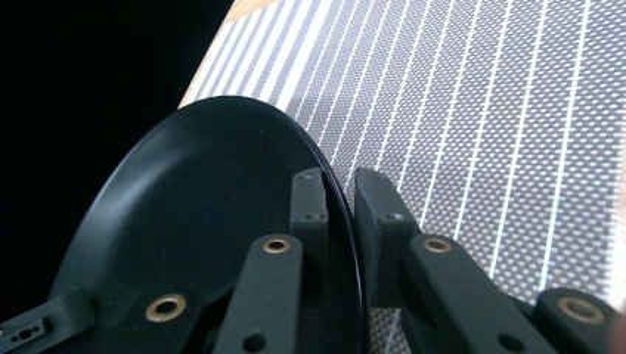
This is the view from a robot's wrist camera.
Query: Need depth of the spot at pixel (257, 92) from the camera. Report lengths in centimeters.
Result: 22.7 centimeters.
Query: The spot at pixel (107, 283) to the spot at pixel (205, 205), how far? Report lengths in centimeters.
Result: 8.0 centimeters.
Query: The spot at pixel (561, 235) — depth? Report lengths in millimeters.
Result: 90 millimeters.
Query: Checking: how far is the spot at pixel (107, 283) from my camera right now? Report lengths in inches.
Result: 7.6 inches.
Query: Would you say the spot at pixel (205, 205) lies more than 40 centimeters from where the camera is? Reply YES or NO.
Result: NO.
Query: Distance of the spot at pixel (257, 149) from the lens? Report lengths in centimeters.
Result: 16.8 centimeters.
